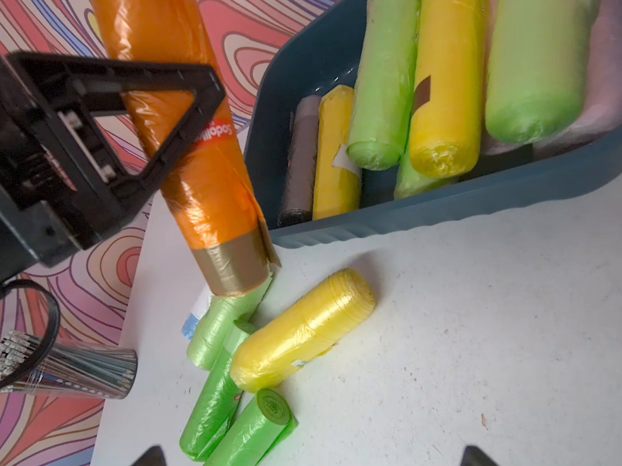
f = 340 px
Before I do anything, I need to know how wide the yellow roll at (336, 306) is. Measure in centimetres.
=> 5.0
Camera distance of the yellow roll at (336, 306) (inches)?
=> 11.5
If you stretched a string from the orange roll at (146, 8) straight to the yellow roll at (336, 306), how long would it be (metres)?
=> 0.219
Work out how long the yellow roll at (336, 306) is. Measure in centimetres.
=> 16.2
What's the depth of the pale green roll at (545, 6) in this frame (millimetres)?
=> 188
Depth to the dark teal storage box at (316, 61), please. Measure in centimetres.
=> 42.0
